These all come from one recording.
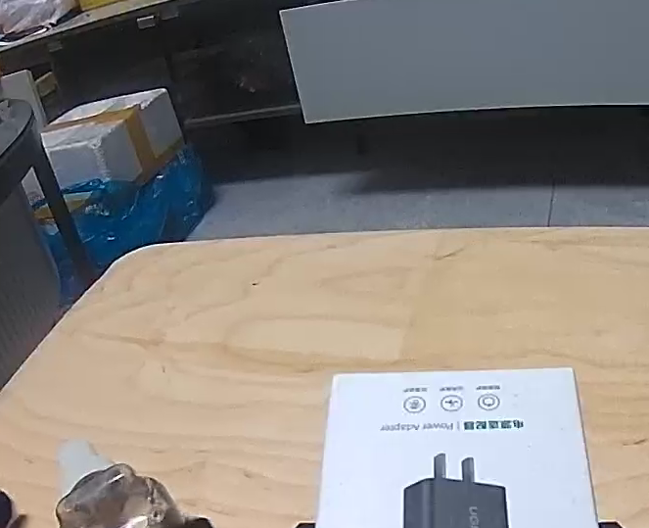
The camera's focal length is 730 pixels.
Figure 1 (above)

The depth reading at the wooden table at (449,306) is 35.7 cm.
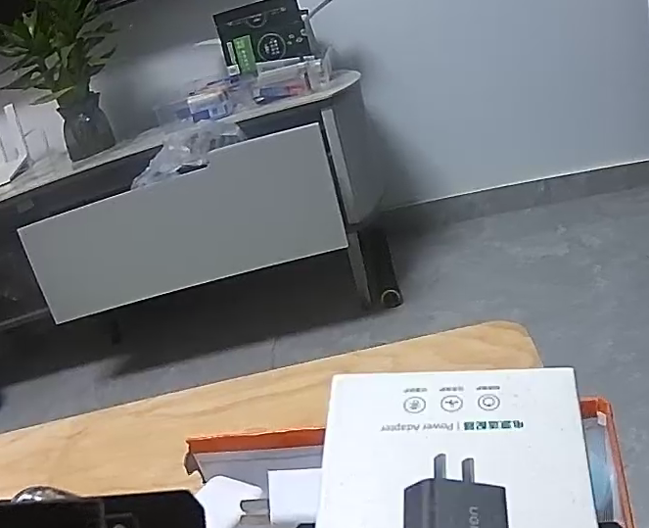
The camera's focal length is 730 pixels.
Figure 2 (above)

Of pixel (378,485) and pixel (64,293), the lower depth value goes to pixel (378,485).
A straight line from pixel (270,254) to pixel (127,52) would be 72.3 cm long.
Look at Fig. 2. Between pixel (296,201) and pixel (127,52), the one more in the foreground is pixel (296,201).
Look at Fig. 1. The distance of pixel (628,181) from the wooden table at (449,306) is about 103.3 cm.
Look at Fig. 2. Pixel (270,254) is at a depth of 135.6 cm.
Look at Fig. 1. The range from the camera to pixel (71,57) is 151.3 cm.
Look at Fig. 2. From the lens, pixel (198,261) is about 136.1 cm away.
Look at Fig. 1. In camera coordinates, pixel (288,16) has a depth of 117.8 cm.
